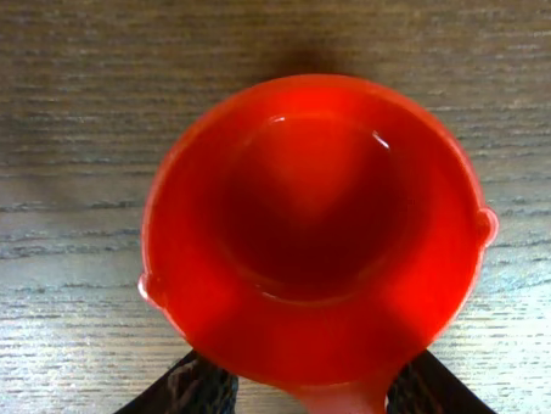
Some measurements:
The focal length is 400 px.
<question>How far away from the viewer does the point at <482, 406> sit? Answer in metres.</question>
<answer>0.059m</answer>
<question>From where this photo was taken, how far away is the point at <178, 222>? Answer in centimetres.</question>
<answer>8.1cm</answer>
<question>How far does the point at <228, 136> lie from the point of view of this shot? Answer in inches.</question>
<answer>3.3in</answer>
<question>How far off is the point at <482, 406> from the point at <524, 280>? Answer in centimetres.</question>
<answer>5.2cm</answer>
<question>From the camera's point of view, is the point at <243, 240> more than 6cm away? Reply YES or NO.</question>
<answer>YES</answer>
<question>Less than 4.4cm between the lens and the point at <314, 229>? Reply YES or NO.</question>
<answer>NO</answer>
